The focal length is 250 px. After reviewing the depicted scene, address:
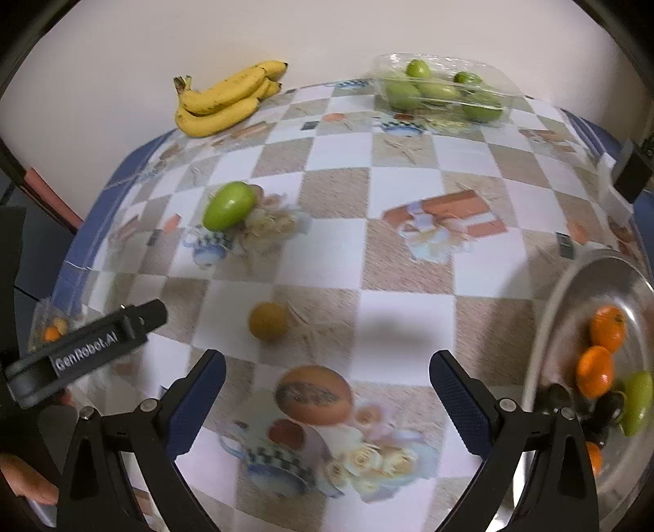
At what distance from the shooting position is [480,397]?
0.222 feet

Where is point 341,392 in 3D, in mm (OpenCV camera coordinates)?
(10, 70, 148)

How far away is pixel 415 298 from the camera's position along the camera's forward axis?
0.162m

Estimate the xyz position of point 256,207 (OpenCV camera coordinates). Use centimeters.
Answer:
(-6.9, -7.2, 23.3)

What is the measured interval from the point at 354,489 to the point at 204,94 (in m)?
0.534

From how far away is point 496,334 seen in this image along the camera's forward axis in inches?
5.40

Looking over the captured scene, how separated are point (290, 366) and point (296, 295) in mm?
52

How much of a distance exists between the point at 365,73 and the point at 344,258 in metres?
0.366

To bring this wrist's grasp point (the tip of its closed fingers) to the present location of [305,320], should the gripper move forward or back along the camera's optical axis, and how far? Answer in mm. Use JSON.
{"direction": "forward", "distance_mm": 45}

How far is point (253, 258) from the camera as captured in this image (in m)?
0.208

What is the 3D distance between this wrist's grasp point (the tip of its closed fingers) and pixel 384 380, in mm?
46

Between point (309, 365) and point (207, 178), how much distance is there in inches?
10.46

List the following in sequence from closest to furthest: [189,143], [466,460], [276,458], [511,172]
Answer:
[466,460]
[276,458]
[511,172]
[189,143]

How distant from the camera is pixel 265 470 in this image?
0.132m

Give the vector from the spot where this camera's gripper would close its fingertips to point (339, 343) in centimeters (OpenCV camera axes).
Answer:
(0.8, 0.4, 3.2)

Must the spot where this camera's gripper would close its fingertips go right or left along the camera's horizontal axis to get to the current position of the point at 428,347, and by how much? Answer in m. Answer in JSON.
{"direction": "right", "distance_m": 0.065}

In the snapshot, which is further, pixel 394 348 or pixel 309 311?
pixel 309 311

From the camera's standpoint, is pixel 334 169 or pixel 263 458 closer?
pixel 263 458

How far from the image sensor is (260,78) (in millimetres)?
292

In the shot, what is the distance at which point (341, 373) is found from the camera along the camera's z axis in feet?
0.502

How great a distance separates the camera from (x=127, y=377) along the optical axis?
0.188 m

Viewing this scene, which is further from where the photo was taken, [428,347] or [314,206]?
[314,206]

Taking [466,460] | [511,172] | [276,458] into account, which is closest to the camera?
[466,460]

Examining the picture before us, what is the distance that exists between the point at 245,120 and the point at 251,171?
163 mm

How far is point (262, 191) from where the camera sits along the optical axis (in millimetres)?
240

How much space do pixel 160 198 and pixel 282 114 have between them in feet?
0.721

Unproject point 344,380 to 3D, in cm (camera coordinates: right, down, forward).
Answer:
(1.2, 6.3, 15.1)
